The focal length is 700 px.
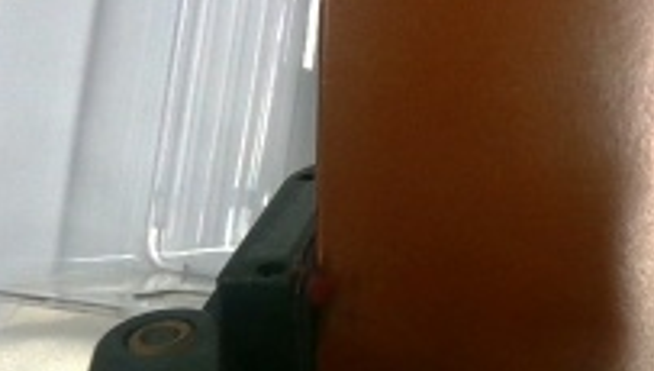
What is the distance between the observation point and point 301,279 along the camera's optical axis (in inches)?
3.12

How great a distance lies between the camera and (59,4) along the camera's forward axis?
0.260 meters

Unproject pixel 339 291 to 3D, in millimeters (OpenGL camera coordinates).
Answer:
(2, -12, -80)

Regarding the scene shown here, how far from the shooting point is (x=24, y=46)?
0.264 m

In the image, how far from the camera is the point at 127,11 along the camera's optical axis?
252 mm

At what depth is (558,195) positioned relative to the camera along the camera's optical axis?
0.244ft

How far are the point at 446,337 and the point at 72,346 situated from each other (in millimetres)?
124

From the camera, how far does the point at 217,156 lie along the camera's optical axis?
0.777ft

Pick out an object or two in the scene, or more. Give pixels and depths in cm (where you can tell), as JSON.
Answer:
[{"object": "clear tray", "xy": [140, 46]}, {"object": "brown box", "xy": [565, 127], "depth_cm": 7.5}]

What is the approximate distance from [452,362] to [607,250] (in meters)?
0.021

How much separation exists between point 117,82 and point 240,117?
0.150 feet

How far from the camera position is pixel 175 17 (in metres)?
0.246

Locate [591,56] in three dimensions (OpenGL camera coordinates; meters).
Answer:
(0.030, 0.015, -0.075)

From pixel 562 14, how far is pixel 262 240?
4.4cm

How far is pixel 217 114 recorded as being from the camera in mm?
238

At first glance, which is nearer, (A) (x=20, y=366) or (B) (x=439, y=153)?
(B) (x=439, y=153)

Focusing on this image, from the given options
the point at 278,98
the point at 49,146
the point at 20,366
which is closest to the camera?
the point at 20,366

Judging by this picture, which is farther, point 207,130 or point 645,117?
point 207,130
